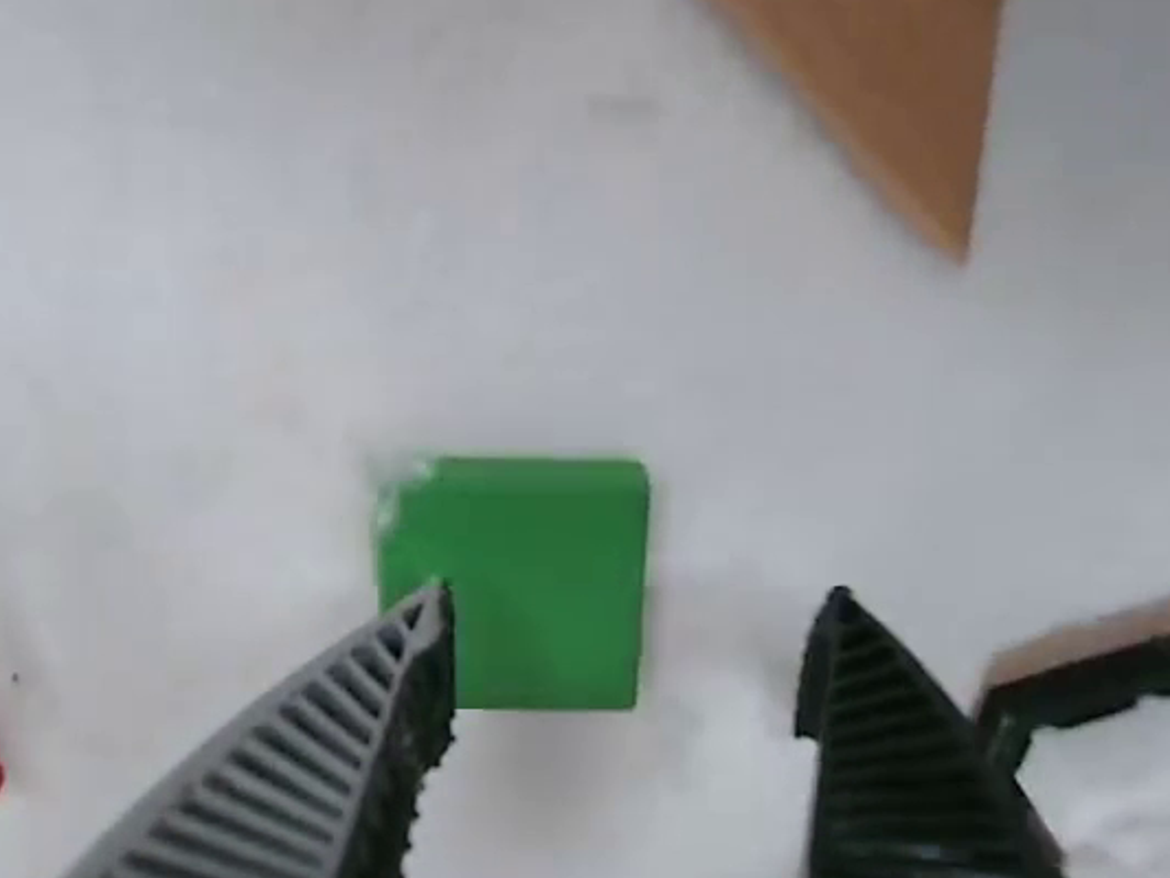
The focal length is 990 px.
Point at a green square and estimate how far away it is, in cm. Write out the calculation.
Pixel: (519, 578)
Edges: (376, 583), (644, 583)
Span in the image = 644 - 376 = 268 px
True span ~ 3.7 cm
Distance = focal length * true span / span in the image = 990 * 3.7 / 268 = 13.7 cm
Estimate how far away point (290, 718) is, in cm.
9.8
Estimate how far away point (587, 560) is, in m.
0.13
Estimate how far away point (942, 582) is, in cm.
13.8
